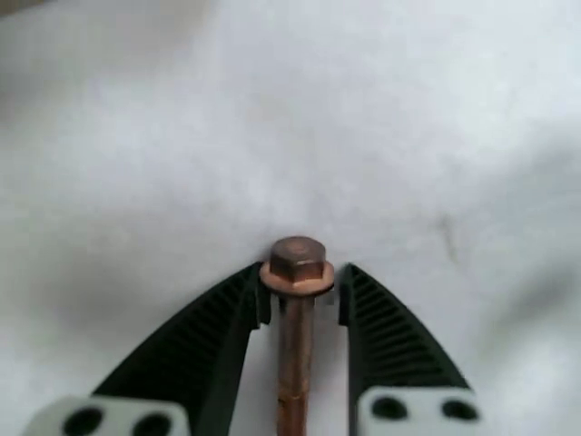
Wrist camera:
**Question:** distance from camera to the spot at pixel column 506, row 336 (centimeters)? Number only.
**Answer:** 14.7

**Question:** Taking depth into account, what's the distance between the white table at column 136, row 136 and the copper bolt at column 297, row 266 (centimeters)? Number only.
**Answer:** 6.1

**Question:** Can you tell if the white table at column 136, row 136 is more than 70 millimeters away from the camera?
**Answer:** Yes.

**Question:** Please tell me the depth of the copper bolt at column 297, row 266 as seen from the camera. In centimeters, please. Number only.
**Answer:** 12.0

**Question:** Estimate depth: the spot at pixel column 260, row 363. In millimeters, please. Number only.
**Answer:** 149

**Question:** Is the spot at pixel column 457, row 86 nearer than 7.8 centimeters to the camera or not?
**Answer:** No.

